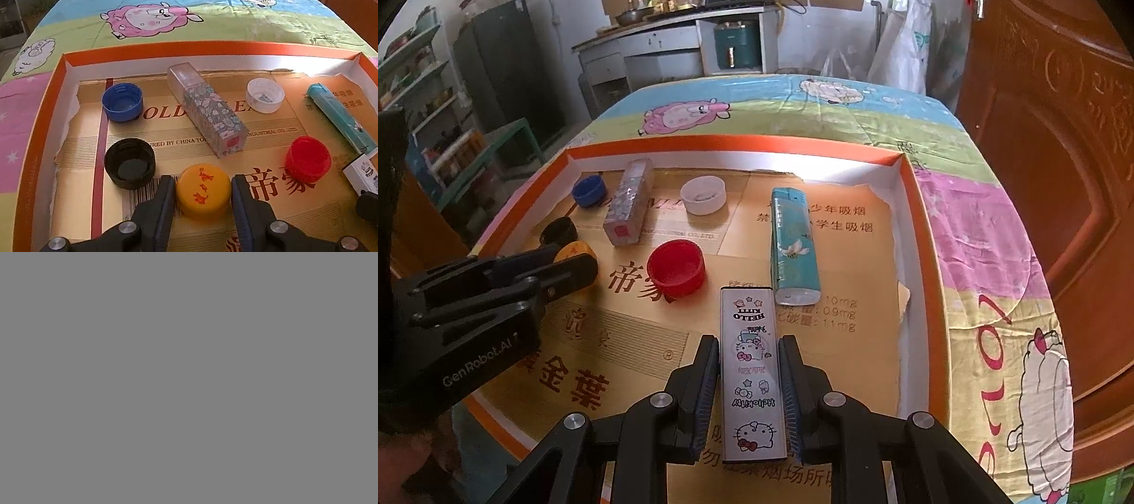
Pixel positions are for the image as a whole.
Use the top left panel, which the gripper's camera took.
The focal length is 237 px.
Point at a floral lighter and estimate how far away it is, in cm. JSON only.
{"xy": [210, 114], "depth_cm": 14.7}
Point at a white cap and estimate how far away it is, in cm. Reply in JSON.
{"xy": [264, 95], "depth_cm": 17.8}
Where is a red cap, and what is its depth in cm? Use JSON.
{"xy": [308, 159], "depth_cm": 13.7}
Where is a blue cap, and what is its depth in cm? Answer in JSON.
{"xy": [122, 102], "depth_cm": 16.6}
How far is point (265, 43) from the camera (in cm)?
19.4
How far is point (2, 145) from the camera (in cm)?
13.5
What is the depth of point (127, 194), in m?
0.123
